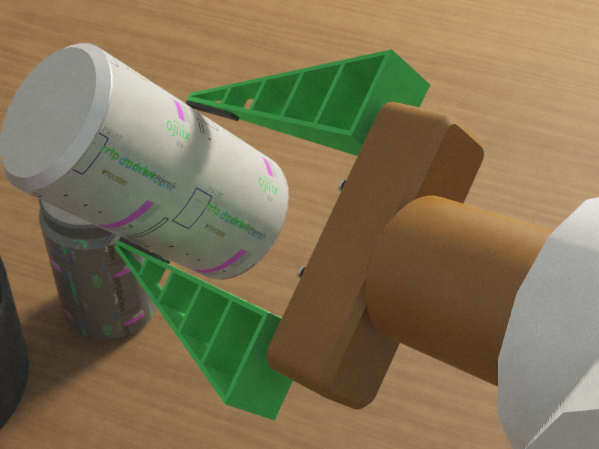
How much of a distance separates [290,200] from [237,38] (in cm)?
25.6

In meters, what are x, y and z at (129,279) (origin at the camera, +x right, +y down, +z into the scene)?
(-0.127, 0.041, 0.713)

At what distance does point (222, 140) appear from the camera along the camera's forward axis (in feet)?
1.390

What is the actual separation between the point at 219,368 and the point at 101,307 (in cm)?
38.5

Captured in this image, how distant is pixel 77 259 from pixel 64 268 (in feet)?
0.065

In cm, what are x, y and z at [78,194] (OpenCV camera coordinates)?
(-8.8, -1.2, 38.0)

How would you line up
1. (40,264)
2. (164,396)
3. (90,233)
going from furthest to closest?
(40,264) → (164,396) → (90,233)

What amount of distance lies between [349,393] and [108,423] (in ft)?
1.402

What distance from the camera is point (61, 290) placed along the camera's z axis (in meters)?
0.727

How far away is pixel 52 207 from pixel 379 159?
15.79 inches

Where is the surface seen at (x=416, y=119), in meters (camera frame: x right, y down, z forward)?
(0.040, -0.036, 0.325)

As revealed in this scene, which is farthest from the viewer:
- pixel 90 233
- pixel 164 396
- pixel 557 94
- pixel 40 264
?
pixel 557 94

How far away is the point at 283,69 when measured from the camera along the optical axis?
39.51 inches

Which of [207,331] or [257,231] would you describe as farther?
[257,231]

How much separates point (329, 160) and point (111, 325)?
27.9 cm

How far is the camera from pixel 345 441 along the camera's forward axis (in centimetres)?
69.9

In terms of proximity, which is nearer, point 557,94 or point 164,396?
point 164,396

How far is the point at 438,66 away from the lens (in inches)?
39.85

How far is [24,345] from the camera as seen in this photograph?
0.725 meters

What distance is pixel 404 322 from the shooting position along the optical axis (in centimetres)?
29.8

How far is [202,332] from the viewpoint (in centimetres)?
37.5

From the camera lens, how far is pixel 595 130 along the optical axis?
94.4 centimetres
